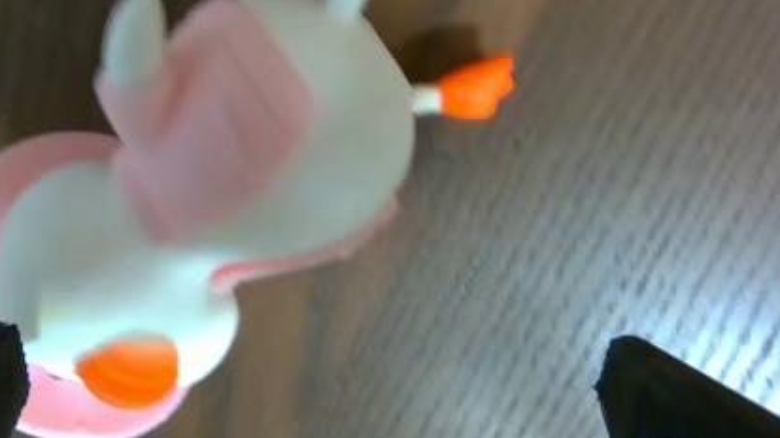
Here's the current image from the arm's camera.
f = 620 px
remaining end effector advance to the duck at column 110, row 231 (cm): 2.3
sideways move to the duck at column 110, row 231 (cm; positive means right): -3.6
